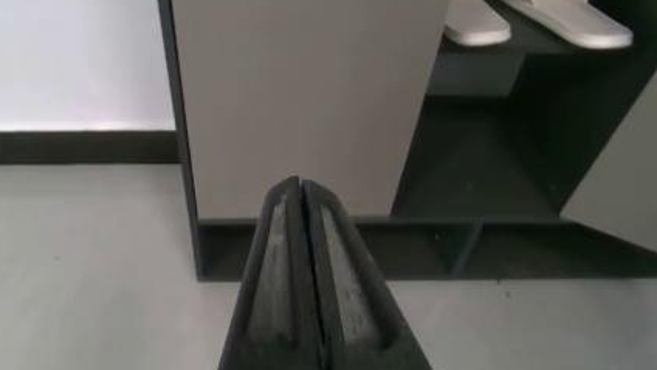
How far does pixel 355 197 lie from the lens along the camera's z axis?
0.690 m

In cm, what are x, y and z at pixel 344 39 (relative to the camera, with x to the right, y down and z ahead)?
(1.3, -14.5, 52.0)

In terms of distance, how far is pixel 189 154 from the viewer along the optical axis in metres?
0.577

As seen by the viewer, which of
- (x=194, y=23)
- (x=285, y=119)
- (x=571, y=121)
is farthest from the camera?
(x=571, y=121)

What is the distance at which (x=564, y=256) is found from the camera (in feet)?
3.094

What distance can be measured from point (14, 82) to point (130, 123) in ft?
0.677

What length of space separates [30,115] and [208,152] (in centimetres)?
49.3

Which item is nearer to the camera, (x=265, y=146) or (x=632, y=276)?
(x=265, y=146)

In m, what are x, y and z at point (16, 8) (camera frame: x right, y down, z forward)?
(-0.480, -0.274, 0.726)

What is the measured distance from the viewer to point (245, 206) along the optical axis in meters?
0.662

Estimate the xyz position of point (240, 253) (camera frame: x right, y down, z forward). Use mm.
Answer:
(-150, 116, 831)

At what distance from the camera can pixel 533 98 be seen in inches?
35.07

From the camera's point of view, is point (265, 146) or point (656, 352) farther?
point (656, 352)

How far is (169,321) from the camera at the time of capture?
2.414ft

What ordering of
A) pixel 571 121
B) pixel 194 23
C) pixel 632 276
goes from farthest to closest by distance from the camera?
pixel 632 276, pixel 571 121, pixel 194 23

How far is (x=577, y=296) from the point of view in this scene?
903mm

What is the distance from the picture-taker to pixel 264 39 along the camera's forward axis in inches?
19.75

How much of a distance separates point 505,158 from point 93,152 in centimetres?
74.0

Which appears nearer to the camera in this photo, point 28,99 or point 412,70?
point 412,70

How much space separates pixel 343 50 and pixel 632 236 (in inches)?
20.16

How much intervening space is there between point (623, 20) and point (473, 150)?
264 mm

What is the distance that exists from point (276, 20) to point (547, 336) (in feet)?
2.168

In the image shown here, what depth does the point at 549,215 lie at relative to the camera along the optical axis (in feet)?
2.553
